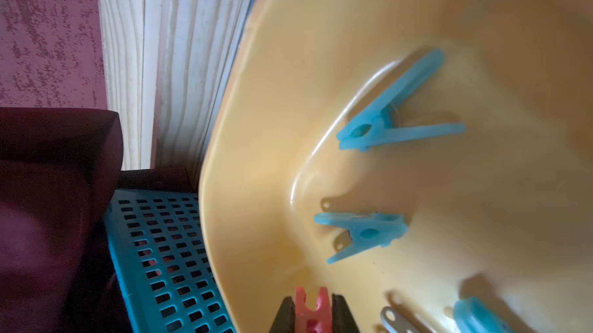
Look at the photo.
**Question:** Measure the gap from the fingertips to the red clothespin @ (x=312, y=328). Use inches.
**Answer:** 0.6 in.

